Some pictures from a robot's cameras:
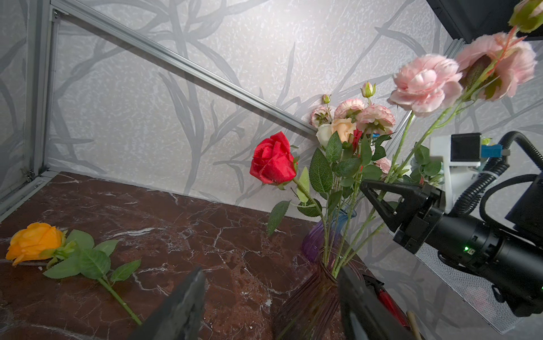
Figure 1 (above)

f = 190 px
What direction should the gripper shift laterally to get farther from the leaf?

Right.

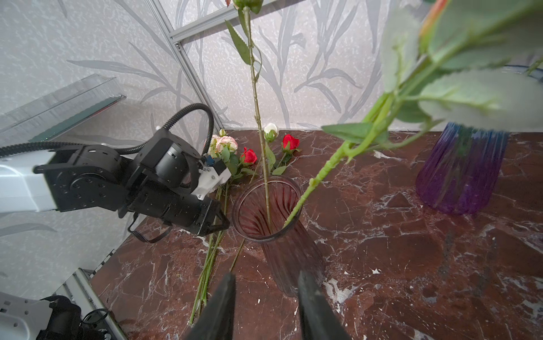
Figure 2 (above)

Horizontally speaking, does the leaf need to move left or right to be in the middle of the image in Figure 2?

Left.

